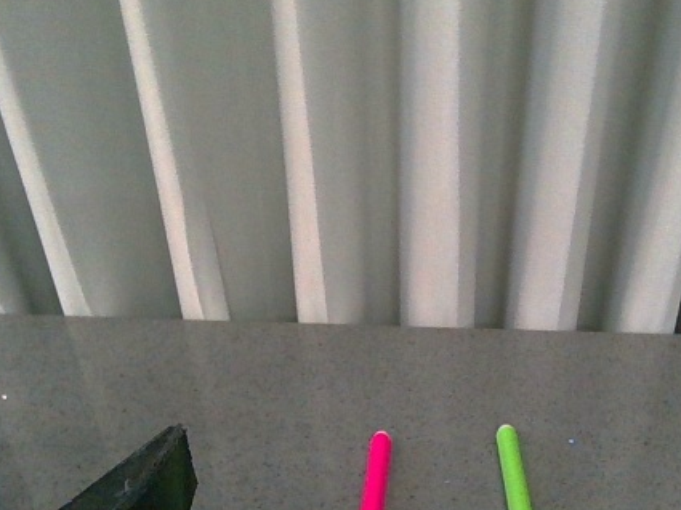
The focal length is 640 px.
Question: Of the point at (566, 106) and the point at (430, 509), which sits deeper in the scene? Use a full sentence.
Answer: Looking at the point at (566, 106) and the point at (430, 509), the one further back is the point at (566, 106).

Question: Of the point at (556, 58) and the point at (127, 80), which sits deeper in the scene? Use a full sentence.
Answer: Looking at the point at (556, 58) and the point at (127, 80), the one further back is the point at (127, 80).

Question: How far is the point at (372, 79) from me, looking through this camera? Use a full sentence.
Answer: Relative to the camera, the point at (372, 79) sits at a depth of 598 mm.

Question: Please give distance of the point at (556, 58) from the point at (127, 80). Use a full sentence.
Answer: The distance of the point at (556, 58) from the point at (127, 80) is about 387 mm.

Question: Distance of the point at (170, 93) from camera < 890 mm? (Y/N)
Answer: Y

Question: How far is the point at (430, 509) away from the point at (170, 93)? Use a full sentence.
Answer: Measured in 3D, the distance from the point at (430, 509) to the point at (170, 93) is 405 mm.

Question: how far away is the point at (372, 79) from the point at (566, 106)
Use a full sentence.
Answer: Taking depth into account, the point at (566, 106) and the point at (372, 79) are 176 mm apart.

